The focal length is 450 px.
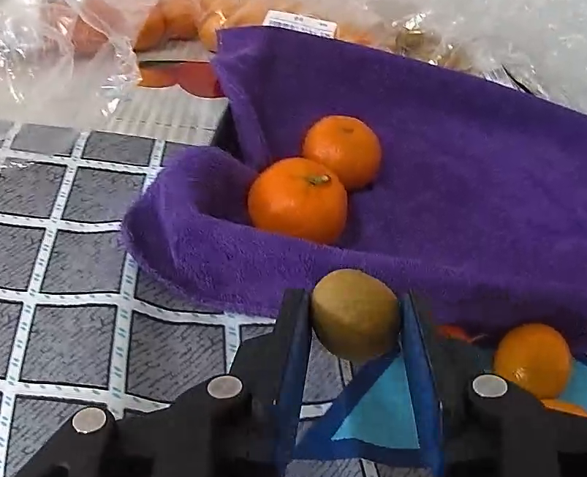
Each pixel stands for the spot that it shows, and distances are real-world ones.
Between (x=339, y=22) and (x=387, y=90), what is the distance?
78 millimetres

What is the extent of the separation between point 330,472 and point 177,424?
86 millimetres

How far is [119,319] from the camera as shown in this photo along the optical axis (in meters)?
0.16

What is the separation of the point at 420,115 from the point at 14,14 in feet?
0.97

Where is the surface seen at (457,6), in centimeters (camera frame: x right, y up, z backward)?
(14.6, 21.0, -35.0)

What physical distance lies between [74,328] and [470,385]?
0.449ft

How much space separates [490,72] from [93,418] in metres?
0.36

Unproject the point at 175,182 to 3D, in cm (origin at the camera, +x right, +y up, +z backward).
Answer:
(-4.5, 2.0, -16.7)

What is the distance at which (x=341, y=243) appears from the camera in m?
0.20

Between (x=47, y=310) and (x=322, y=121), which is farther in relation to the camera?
(x=322, y=121)

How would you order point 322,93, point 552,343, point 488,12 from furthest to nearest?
1. point 488,12
2. point 322,93
3. point 552,343

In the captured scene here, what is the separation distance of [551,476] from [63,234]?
7.60 inches

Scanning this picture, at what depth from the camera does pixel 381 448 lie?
144 mm

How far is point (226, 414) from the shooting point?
0.248 feet

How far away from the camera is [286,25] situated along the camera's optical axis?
1.050ft

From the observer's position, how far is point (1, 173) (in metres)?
0.19

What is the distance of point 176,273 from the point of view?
0.17 meters

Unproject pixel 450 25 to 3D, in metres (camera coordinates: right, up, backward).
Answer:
(0.136, 0.187, -0.346)

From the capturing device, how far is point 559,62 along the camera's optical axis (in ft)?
1.22

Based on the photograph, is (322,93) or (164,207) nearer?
(164,207)

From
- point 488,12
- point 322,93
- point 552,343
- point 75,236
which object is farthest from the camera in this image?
point 488,12

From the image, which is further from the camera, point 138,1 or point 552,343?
point 138,1

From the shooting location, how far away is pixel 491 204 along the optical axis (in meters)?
0.25
